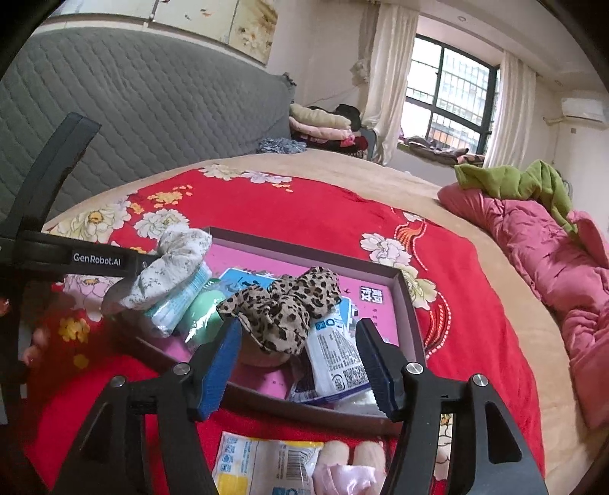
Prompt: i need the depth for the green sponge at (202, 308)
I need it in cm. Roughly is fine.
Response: 19cm

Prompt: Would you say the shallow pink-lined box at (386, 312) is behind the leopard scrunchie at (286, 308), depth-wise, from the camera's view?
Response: yes

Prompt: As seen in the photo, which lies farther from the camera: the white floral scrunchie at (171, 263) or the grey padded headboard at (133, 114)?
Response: the grey padded headboard

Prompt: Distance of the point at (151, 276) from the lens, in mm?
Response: 144mm

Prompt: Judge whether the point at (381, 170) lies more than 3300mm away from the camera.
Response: no

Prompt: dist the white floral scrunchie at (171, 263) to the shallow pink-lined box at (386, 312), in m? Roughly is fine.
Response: 0.24m

